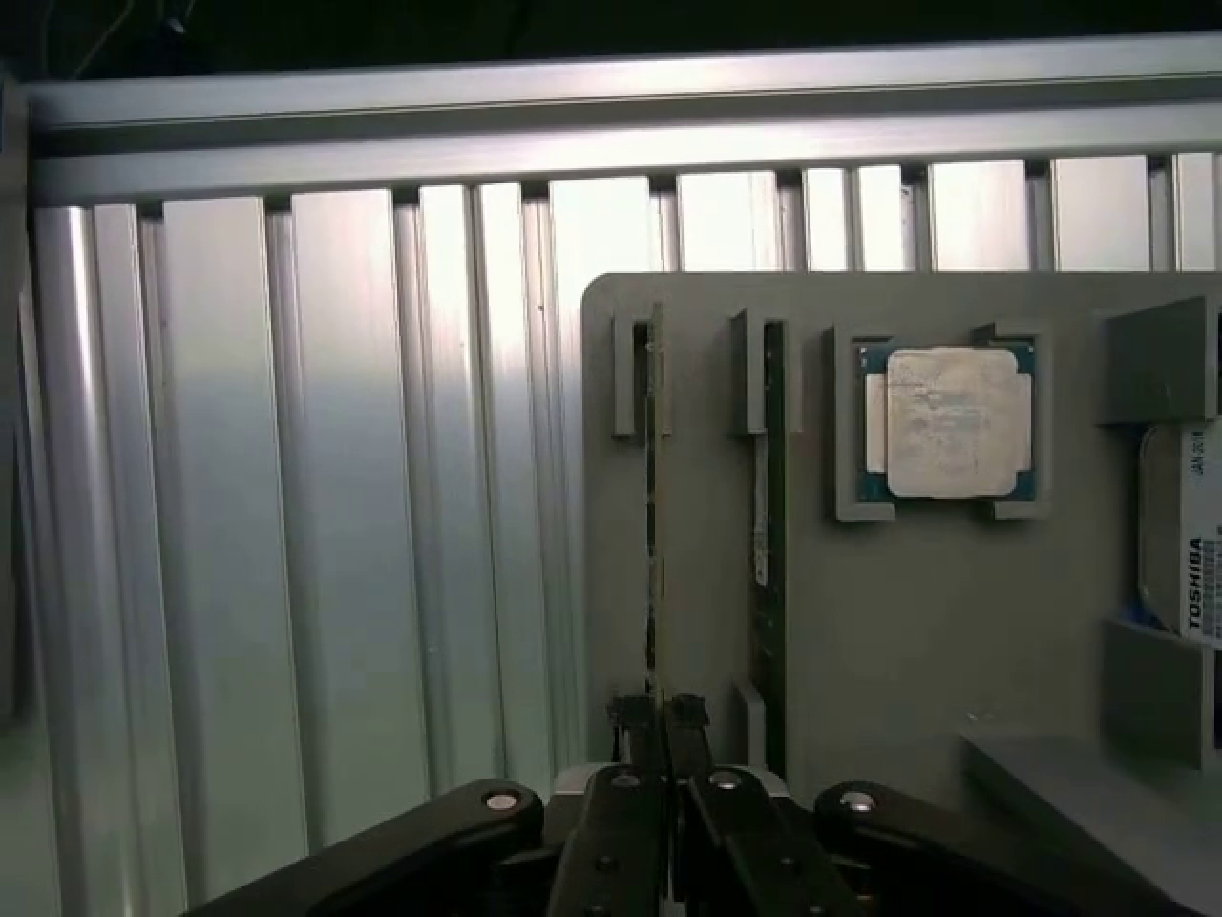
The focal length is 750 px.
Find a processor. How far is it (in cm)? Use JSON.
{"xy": [944, 423], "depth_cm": 21.4}
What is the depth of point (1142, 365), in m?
0.212
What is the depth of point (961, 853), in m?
0.087
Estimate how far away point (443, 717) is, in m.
0.234
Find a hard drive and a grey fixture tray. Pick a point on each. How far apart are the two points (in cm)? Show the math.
Hard drive: at (1184, 556), depth ≈ 20.5 cm
Grey fixture tray: at (898, 650), depth ≈ 22.9 cm
Gap across the image ≈ 7.7 cm
Depth gap = 22.9 - 20.5 = 2.4 cm
Total distance = sqrt(gap across the image^2 + depth gap^2) = sqrt(7.7^2 + 2.4^2) = 8.1 cm
